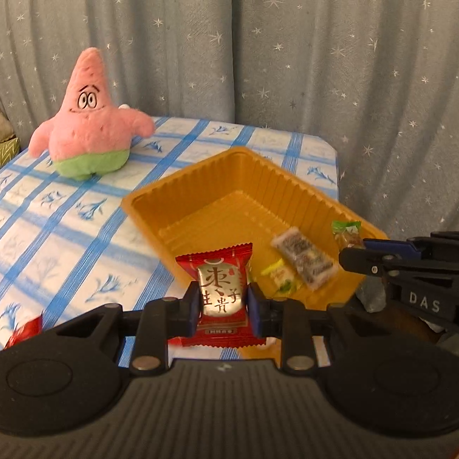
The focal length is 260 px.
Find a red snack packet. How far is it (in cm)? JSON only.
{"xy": [220, 271], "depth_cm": 14.9}
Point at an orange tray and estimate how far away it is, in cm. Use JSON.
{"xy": [234, 198], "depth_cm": 41.6}
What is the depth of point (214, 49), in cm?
49.5
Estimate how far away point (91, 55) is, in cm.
34.6
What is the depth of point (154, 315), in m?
0.086
